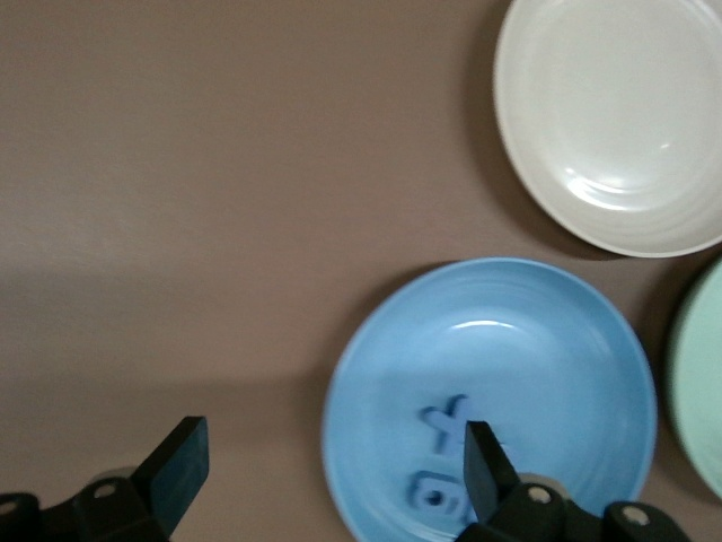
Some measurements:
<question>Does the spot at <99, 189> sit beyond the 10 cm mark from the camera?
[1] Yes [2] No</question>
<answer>[1] Yes</answer>
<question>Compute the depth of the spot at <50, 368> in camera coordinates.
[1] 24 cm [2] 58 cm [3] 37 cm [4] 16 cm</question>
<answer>[1] 24 cm</answer>
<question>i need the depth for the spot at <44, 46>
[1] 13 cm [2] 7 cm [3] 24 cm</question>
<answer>[3] 24 cm</answer>
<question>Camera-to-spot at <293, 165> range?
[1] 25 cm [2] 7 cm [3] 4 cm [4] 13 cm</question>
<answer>[1] 25 cm</answer>
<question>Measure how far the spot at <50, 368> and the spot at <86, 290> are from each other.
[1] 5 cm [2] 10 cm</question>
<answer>[1] 5 cm</answer>
